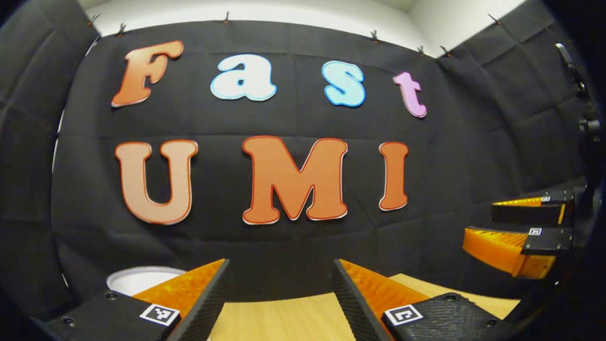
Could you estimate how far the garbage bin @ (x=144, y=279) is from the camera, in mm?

About 355 mm.

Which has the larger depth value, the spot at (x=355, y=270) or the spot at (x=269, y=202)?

The spot at (x=269, y=202).

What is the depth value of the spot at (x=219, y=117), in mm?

About 634 mm.

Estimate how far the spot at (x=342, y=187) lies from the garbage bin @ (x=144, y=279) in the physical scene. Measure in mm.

About 673 mm.

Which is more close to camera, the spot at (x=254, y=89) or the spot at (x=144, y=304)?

The spot at (x=144, y=304).

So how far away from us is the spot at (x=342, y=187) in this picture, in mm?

About 734 mm.

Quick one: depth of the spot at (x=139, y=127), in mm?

About 555 mm.

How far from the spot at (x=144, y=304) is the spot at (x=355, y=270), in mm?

About 126 mm.

